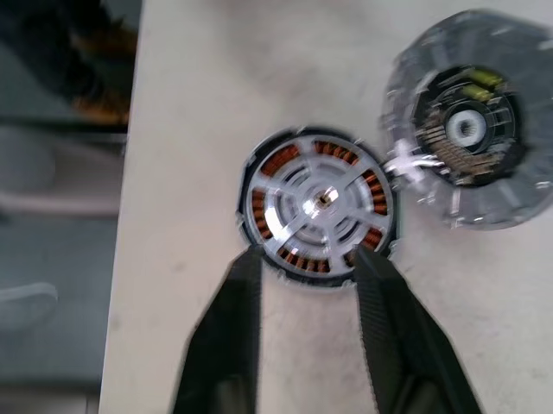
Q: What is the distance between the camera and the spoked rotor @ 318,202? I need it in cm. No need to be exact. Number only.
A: 18
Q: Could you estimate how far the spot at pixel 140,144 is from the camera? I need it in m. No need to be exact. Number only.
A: 0.21
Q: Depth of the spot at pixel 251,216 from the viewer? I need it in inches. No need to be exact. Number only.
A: 7
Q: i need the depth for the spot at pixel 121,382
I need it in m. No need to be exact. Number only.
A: 0.17
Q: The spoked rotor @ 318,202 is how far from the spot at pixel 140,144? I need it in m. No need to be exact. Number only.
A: 0.12
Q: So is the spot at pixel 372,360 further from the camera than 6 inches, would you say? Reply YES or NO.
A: NO
